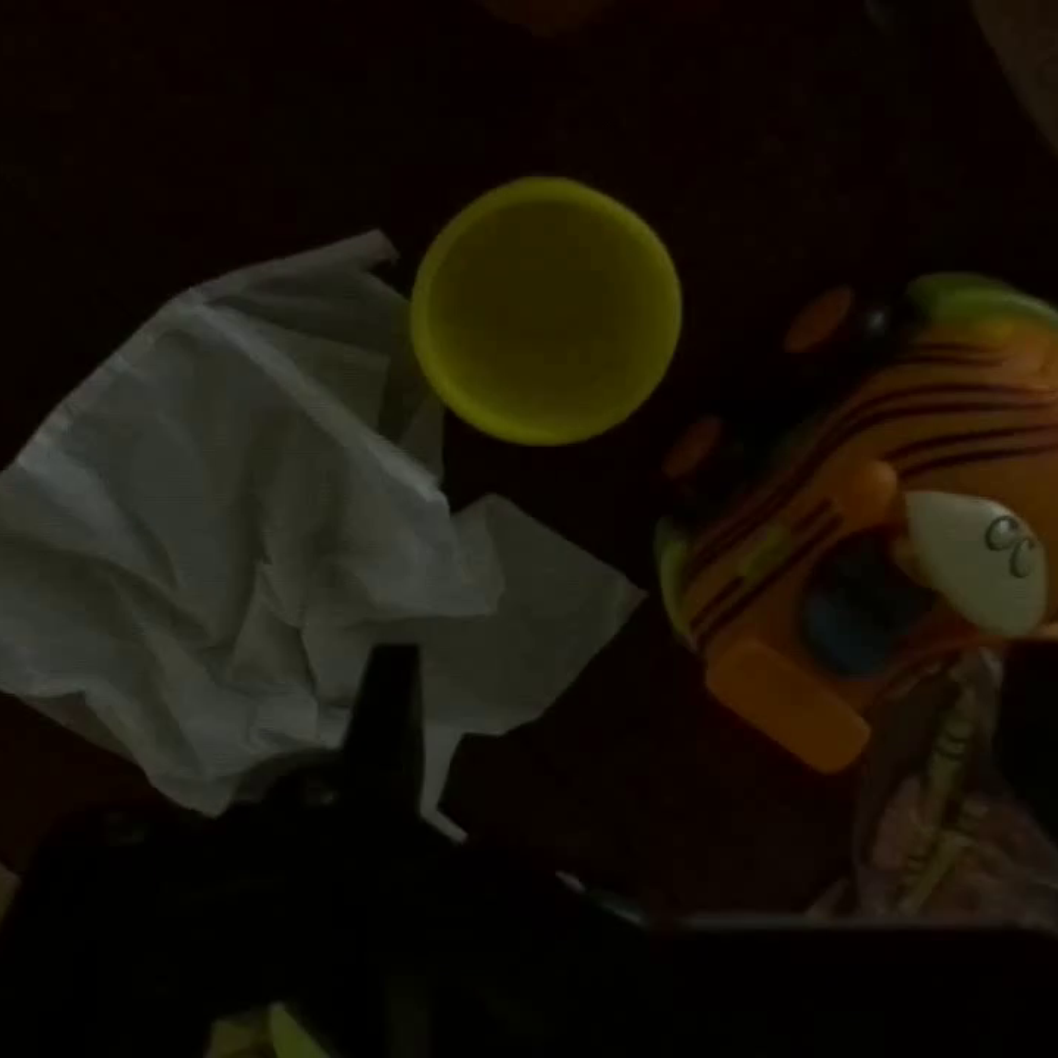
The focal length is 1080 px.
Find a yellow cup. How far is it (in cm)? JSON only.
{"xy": [545, 312], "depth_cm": 26.0}
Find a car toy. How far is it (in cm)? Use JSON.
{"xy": [949, 428], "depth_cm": 23.2}
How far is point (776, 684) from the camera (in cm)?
25.9
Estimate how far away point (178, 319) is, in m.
0.257
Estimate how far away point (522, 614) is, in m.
0.315
